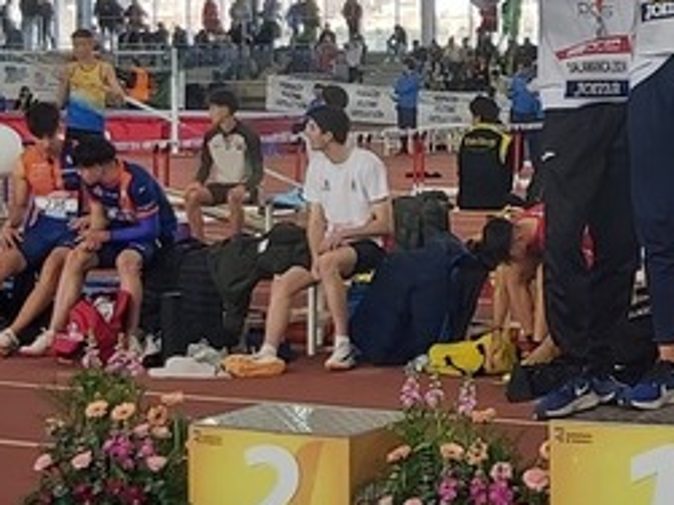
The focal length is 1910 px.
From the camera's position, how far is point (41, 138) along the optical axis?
10.6 metres

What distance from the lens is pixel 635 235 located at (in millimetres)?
6400

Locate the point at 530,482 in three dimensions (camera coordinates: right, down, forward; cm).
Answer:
(57, 67, 562)

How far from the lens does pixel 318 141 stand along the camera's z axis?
9.77m

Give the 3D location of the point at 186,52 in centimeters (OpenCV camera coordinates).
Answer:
(-291, -396, 3848)

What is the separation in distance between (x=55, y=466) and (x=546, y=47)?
2063 mm

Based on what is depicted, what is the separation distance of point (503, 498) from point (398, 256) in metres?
4.54

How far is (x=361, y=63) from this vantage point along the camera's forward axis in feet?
125

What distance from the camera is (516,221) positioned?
33.0 feet

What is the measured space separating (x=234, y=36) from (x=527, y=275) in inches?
1174

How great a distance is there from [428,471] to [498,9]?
5.16ft

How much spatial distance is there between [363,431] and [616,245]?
1122mm

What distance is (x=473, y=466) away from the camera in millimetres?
5661

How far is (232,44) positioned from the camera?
127 feet

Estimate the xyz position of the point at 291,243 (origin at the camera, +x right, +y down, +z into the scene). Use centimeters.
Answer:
(-23, -5, 1021)

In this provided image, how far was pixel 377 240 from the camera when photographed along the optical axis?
33.1 ft

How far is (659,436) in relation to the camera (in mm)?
5242
